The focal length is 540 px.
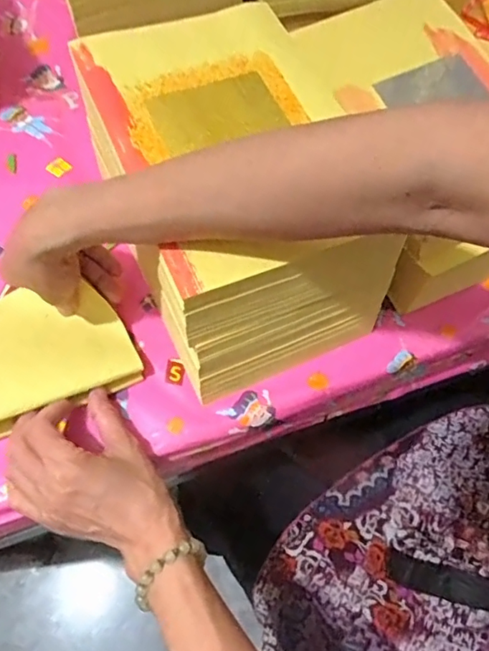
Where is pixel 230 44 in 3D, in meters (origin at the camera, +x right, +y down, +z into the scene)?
(-0.011, -0.214, 0.410)

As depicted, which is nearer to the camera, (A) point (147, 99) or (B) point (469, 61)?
(A) point (147, 99)

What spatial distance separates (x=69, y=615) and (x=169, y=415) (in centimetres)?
84.6

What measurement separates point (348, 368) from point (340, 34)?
0.980 feet

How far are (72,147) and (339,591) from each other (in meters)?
0.513

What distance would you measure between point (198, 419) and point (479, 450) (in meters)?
0.323

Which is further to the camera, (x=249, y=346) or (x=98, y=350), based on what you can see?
(x=98, y=350)

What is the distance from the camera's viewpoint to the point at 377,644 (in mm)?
456

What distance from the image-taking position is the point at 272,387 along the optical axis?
1.475 feet

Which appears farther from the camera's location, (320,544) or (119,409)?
(320,544)

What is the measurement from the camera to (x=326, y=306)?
0.394 m

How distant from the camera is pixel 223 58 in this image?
0.407 metres

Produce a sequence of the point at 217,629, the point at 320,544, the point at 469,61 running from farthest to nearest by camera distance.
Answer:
the point at 320,544
the point at 469,61
the point at 217,629

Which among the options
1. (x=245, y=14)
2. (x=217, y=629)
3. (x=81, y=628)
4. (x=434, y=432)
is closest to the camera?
(x=217, y=629)

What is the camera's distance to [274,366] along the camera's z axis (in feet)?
1.449

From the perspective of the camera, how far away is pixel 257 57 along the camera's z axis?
40.6 centimetres

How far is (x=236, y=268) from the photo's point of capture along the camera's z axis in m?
0.327

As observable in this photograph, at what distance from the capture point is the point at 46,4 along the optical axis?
2.059ft

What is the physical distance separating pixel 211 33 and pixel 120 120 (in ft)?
0.364

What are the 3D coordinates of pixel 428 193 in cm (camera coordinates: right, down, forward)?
(8.2, -5.9, 24.1)

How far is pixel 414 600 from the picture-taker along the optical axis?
45.9cm

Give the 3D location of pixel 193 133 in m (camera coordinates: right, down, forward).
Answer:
(-0.036, -0.134, 0.375)

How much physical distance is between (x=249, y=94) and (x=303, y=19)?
199mm
